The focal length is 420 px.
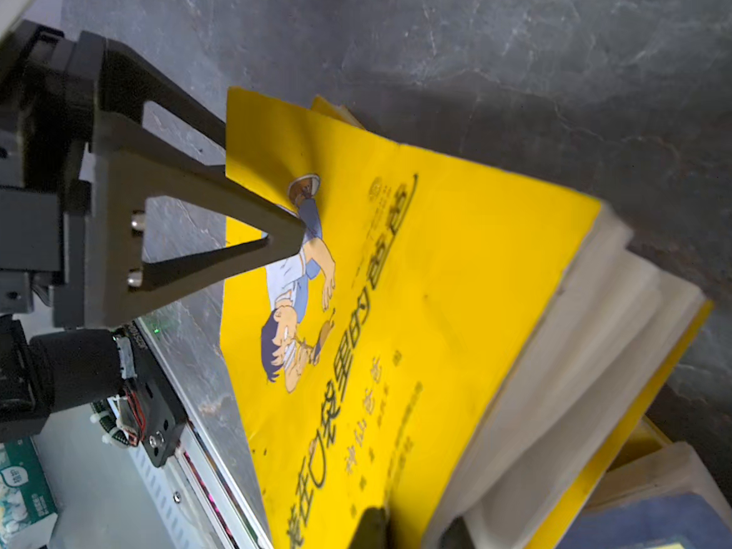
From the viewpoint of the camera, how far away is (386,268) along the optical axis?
0.129 meters

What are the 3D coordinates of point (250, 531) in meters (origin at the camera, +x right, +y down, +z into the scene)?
(-0.084, 0.179, 0.316)

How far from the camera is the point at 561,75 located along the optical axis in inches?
6.00

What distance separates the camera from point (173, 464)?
1.250ft

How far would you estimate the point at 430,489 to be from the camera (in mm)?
84

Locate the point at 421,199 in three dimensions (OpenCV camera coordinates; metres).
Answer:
(0.017, -0.020, 0.122)

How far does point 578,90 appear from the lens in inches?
5.87

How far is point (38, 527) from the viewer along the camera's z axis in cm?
59.8

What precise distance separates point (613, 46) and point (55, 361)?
0.418 m

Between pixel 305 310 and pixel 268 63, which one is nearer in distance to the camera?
pixel 305 310

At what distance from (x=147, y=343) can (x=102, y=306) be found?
0.271m

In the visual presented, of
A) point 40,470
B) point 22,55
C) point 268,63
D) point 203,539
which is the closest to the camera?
point 22,55

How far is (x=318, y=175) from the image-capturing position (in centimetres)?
19.0

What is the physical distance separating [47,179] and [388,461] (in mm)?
132

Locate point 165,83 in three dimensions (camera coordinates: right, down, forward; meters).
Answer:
(-0.090, -0.081, 0.205)

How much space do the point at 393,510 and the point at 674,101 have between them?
0.475ft

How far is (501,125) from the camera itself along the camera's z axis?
16.9cm

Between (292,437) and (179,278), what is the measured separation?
72mm

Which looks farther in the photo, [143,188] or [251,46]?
[251,46]

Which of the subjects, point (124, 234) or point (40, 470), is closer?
point (124, 234)

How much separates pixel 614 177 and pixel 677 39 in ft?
0.140

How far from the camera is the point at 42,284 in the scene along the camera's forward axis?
0.490ft

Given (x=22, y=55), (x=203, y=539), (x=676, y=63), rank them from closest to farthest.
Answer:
1. (x=676, y=63)
2. (x=22, y=55)
3. (x=203, y=539)
